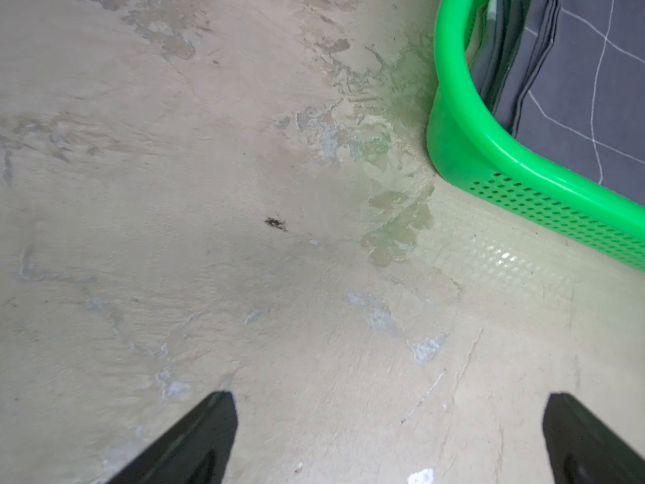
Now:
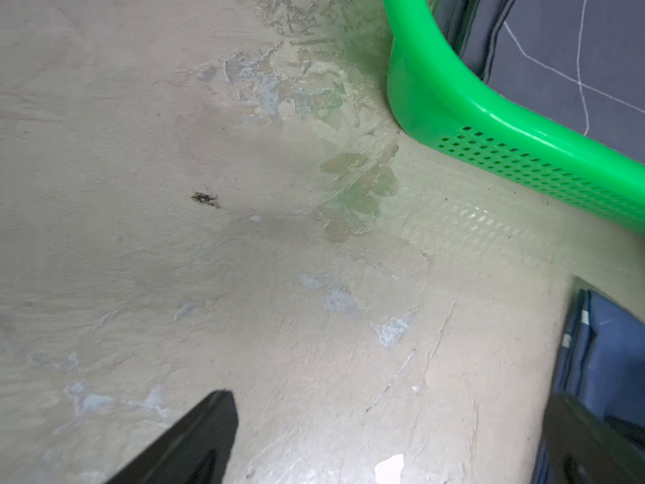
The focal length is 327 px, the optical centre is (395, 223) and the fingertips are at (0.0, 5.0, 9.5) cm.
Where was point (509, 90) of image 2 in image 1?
[533, 145]
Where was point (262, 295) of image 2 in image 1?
[316, 308]
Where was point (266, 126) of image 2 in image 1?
[326, 166]
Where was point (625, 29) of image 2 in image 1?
[633, 97]
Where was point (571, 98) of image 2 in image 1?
[586, 153]
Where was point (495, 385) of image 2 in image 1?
[519, 411]
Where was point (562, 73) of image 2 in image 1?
[578, 132]
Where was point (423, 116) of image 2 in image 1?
[458, 162]
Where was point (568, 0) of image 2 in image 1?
[582, 73]
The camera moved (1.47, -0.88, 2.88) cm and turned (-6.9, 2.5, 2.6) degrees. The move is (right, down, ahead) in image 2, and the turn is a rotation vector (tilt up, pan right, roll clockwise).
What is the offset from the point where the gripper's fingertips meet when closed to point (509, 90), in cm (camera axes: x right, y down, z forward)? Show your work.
Same point in image 1: (533, 145)
Lens distortion: small
Without the rotation = (533, 145) rotated by (6.9, -2.5, -2.6) degrees = (517, 98)
Shift in x = 517 - 509 = 8 px, too small to triangulate
Estimated depth ~ 16.4 cm
Right of the camera ~ 5.7 cm
Down from the camera ~ -6.2 cm
From the fingertips = (right, down, depth) - fingertips = (5.7, -6.2, 16.4) - (0.0, 5.0, 9.5) = (5.7, -11.2, 6.9) cm
Would the fingertips close on that exact spot? no
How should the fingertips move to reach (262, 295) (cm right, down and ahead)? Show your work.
Same point in image 1: (316, 308)
Lens distortion: small
Without the rotation = (316, 308) rotated by (6.9, -2.5, -2.6) degrees = (306, 271)
Shift in x = 306 - 262 = 44 px
Pixels from centre = 306 - 395 = -89 px
Depth = (focal length * move right - pixels from centre * move ahead) / shift = (327 * 1.47 - (-89) * 2.88) / 44 = (480.69 - (-256.32)) / 44 = 737.01 / 44 = 16.8 cm
Right of the camera ~ -6.8 cm
Down from the camera ~ 3.5 cm
From the fingertips = (right, down, depth) - fingertips = (-6.8, 3.5, 16.8) - (0.0, 5.0, 9.5) = (-6.8, -1.5, 7.3) cm
Would the fingertips close on that exact spot? no
